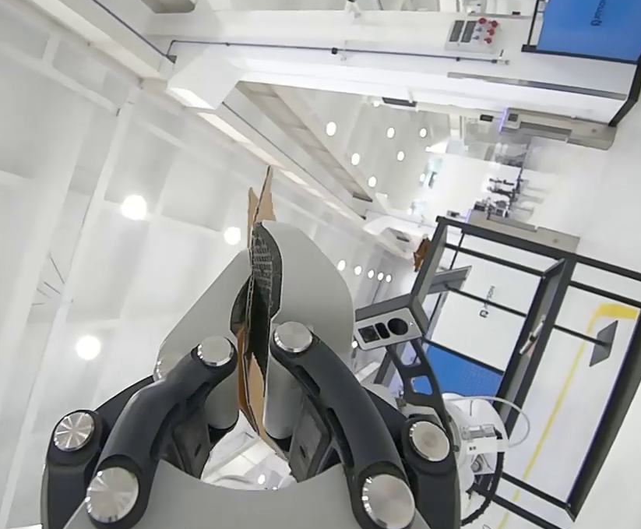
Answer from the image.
Find which of point [118, 229] and point [382, 288] lies farther from the camera. Format: JSON
Answer: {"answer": "point [382, 288]"}
Find which of point [48, 106] and point [583, 135] lies farther from the camera. Format: JSON
Answer: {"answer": "point [583, 135]"}
Find which of point [575, 188] and point [1, 430] lies farther from the camera. Format: JSON
Answer: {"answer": "point [575, 188]"}
How far is point [583, 135] to point [195, 365] in m? No need to be exact. Format: JSON
Answer: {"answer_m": 4.8}
Say how far point [382, 288] is from point [1, 430]. Give it in m. No need to be exact. Format: JSON
Answer: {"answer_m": 5.4}
Check whether the distance from the camera to point [195, 365] is below 0.05 m. Format: JSON
Answer: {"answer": false}
